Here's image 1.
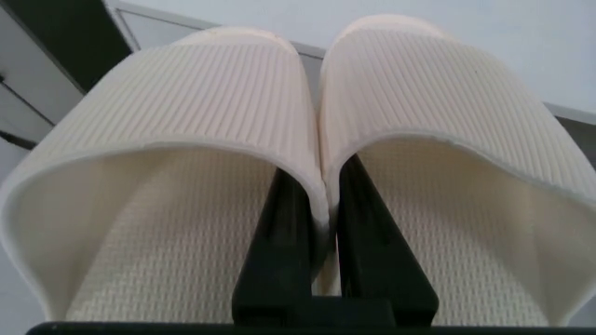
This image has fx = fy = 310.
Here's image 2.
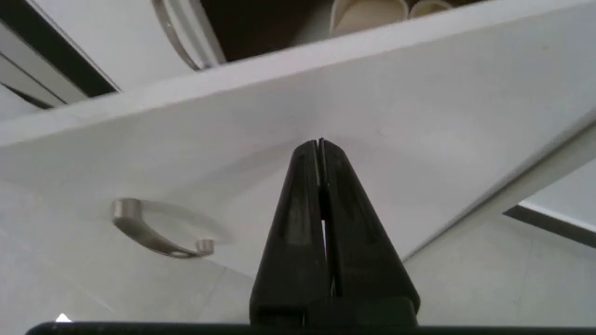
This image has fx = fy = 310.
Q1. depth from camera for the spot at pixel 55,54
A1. About 23.9 inches

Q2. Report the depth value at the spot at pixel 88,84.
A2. About 27.5 inches

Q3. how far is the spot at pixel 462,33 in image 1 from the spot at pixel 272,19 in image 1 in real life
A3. About 8.5 inches

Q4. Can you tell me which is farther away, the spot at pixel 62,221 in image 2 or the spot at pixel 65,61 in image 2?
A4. The spot at pixel 62,221 in image 2

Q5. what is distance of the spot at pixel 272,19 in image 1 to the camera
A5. About 14.2 inches

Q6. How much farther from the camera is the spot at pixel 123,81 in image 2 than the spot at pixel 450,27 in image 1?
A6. 6.9 inches

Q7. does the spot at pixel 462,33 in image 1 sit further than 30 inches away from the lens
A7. No

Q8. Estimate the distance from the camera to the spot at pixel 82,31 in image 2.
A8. About 16.6 inches

